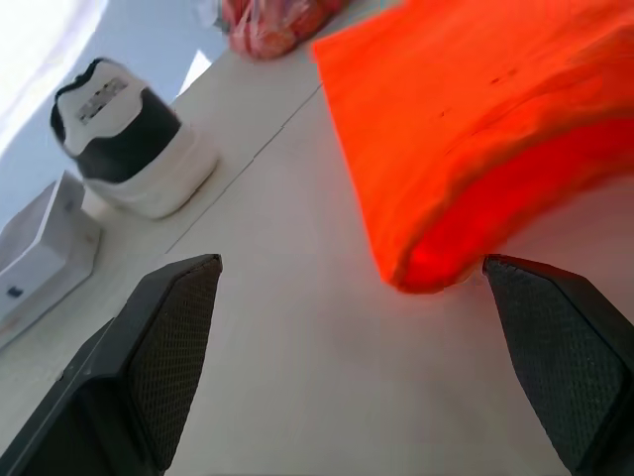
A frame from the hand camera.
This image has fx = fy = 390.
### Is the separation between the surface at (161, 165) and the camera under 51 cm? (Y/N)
Y

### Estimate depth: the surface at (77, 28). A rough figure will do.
The camera sees the surface at (77, 28) at a depth of 71 cm.

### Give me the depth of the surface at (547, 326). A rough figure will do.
In camera coordinates, the surface at (547, 326) has a depth of 7 cm.

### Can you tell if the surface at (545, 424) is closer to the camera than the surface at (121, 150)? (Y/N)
Y

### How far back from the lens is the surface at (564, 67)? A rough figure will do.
The distance between the lens and the surface at (564, 67) is 10 cm.

